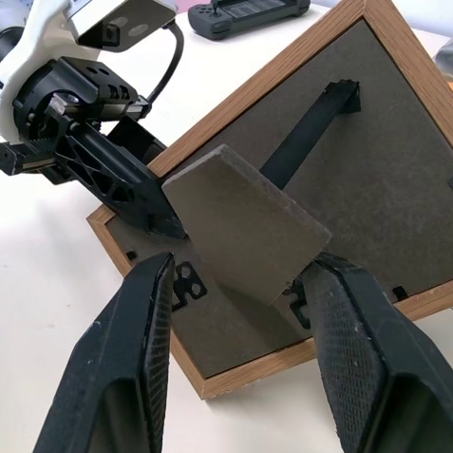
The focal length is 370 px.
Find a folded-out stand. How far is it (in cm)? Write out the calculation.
Pixel: (247, 229)
Edge pixels: (176, 173), (297, 276)
Size in pixels = sqrt((297 - 176)^2 + (276 - 173)^2) = 159 px
Real size: about 4.4 cm
Depth = focal length * real size / size in pixels = 370 * 4.4 / 159 = 10.2 cm
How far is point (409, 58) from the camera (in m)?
0.130
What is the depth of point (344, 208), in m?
0.137
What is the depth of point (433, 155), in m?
0.132
